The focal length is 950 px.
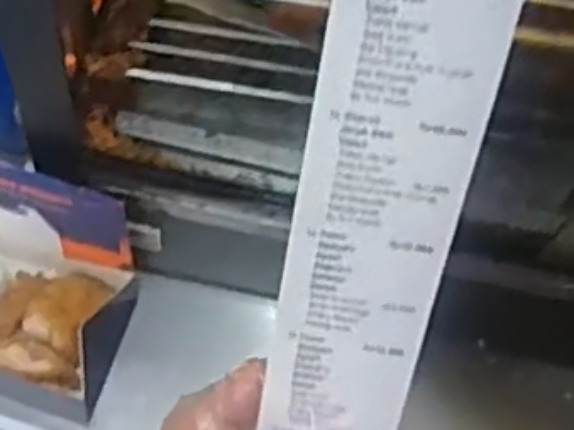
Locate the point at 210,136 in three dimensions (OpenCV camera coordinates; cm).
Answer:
(-5.2, -5.2, 63.5)

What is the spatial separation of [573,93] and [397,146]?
0.284m

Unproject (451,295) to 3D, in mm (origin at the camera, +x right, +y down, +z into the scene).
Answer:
(115, 59, 718)

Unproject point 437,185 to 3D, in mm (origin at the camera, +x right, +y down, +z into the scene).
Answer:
(50, -10, 342)

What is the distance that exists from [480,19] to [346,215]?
8.4 cm

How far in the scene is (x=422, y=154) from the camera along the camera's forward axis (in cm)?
33.7

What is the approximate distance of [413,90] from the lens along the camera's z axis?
1.060 feet

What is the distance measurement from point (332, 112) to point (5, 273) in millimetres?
426

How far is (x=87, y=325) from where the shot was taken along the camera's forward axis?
66.7 cm

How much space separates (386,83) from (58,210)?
0.338 meters

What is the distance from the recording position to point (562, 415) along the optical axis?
0.729 meters

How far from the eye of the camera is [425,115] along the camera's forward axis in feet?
1.075

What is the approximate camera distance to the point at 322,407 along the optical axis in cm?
39.9

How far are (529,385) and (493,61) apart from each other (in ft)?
1.530

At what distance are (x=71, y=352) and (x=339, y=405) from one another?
12.65 inches

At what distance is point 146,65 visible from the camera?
1.924 ft

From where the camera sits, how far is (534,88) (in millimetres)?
597

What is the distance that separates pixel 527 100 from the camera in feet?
1.967
